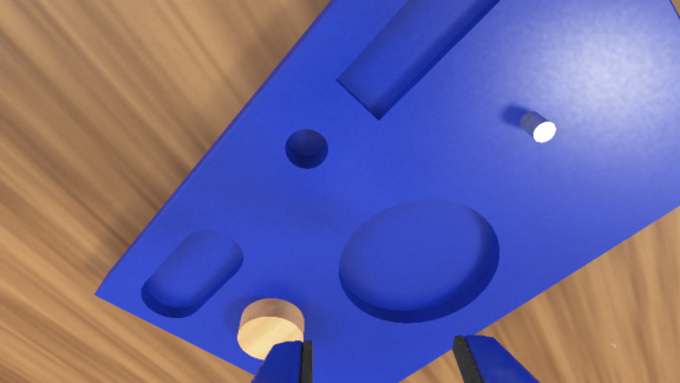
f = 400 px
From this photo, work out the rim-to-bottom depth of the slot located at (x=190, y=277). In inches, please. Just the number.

0.2

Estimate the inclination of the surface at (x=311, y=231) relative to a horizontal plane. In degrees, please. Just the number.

0

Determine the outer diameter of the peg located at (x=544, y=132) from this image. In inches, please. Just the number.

0.2

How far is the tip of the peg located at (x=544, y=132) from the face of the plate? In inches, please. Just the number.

0.3

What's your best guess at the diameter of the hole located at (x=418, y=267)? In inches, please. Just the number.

1.9

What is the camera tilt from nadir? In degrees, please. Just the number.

30

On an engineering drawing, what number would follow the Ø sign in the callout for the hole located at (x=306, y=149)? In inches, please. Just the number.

0.4

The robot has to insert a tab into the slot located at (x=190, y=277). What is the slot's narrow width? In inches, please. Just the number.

0.7

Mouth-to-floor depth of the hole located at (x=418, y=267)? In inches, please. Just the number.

0.2

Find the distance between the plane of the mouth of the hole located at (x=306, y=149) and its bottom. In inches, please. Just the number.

0.3

